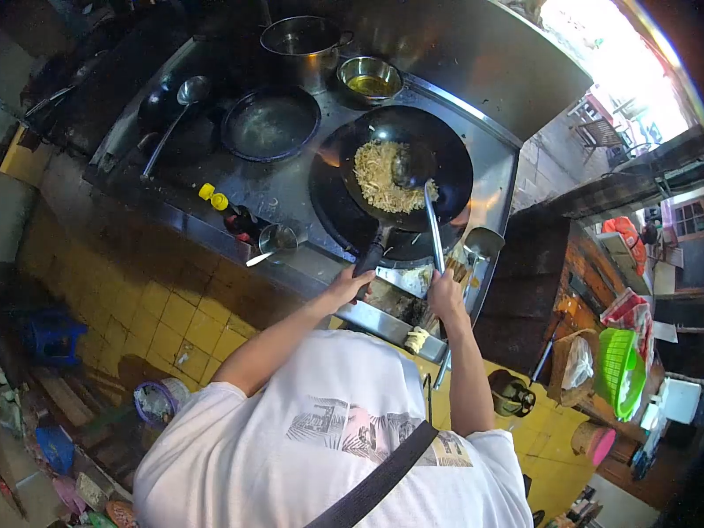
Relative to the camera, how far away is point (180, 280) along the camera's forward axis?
139.0 cm

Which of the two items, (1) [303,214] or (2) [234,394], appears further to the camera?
(1) [303,214]

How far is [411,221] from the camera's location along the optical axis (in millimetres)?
702

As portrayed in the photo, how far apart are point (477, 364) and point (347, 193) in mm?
509

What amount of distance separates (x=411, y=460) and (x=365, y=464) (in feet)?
0.143

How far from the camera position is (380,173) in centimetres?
71.7

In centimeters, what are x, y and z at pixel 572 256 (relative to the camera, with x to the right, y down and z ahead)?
(76.2, -3.7, 69.9)

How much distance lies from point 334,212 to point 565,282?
77.2 centimetres

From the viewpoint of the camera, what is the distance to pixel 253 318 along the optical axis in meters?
1.405

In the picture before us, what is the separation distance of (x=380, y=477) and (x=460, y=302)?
38.5 centimetres

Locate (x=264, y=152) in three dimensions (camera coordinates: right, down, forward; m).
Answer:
(-0.248, -0.332, 0.722)

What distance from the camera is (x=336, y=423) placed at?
20.9cm

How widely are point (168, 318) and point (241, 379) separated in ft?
4.556

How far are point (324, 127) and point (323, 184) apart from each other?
0.227 metres

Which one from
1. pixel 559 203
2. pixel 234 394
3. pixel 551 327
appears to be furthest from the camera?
pixel 559 203

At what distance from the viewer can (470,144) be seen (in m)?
0.825

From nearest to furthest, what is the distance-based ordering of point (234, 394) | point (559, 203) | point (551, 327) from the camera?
point (234, 394) → point (551, 327) → point (559, 203)

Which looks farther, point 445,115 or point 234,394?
point 445,115

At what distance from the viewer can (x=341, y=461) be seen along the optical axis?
16.7cm

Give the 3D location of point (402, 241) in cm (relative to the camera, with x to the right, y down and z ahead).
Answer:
(12.8, -5.9, 68.2)

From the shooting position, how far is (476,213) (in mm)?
788

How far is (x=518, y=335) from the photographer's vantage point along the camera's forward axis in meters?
0.762

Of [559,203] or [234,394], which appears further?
[559,203]
